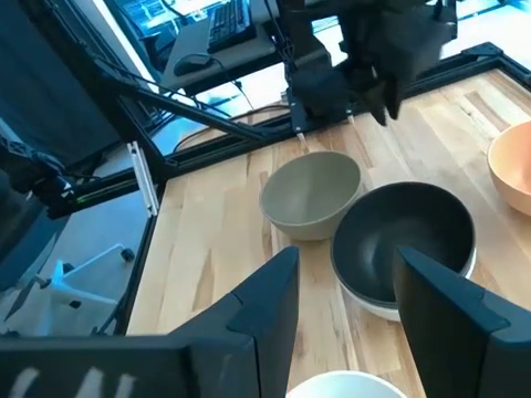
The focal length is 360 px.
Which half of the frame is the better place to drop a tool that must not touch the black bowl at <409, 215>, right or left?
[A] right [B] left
B
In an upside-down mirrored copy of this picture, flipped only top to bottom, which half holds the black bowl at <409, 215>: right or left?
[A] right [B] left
A
